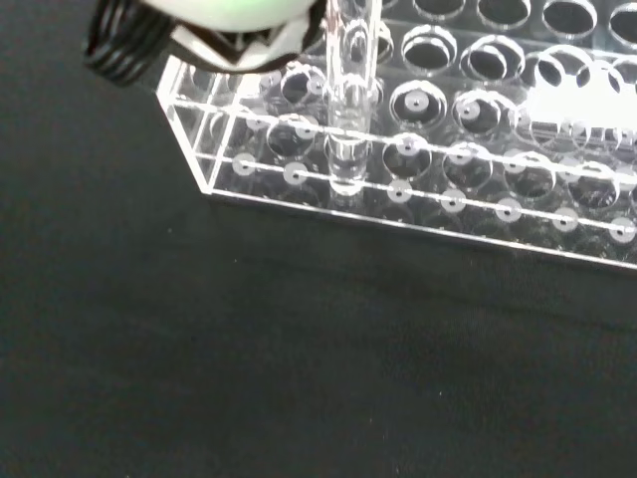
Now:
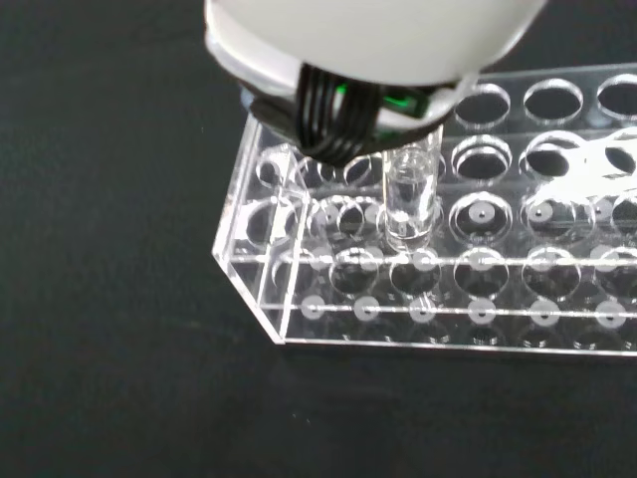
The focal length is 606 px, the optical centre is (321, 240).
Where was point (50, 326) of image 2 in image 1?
[15, 56]
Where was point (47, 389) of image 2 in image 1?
[3, 112]
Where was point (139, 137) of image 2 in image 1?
out of view
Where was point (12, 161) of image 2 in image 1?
out of view
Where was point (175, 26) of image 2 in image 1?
out of view
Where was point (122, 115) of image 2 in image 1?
out of view
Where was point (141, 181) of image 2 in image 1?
out of view
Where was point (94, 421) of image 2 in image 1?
[43, 151]
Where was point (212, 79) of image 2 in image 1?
out of view
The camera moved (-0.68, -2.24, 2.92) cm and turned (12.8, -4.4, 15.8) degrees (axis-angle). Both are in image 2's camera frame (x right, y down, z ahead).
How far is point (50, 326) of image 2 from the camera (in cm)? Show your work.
Match in image 1: (15, 56)
Lens distortion: small
Corrected for the turn = (15, 56) rotated by (-12.8, 4.4, -15.8) degrees = (60, 276)
Disparity in y = 276 − 326 = -50 px
Pixels from centre = 276 − 240 = 36 px
Depth = (focal length × move down − pixels from centre × move ahead) ÷ disparity = (606 × (-2.24) − 36 × 2.92) ÷ (-50) = (-1357.44 − 105.12) ÷ (-50) = -1462.56 ÷ (-50) = 29.3 cm
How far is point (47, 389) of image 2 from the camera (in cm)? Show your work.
Match in image 1: (3, 112)
Lens distortion: small
Corrected for the turn = (3, 112) rotated by (-12.8, 4.4, -15.8) degrees = (58, 331)
Disparity in y = 331 − 389 = -58 px
Pixels from centre = 331 − 240 = 91 px
Depth = (focal length × move down − pixels from centre × move ahead) ÷ disparity = (606 × (-2.24) − 91 × 2.92) ÷ (-58) = (-1357.44 − 265.72) ÷ (-58) = -1623.16 ÷ (-58) = 28.0 cm
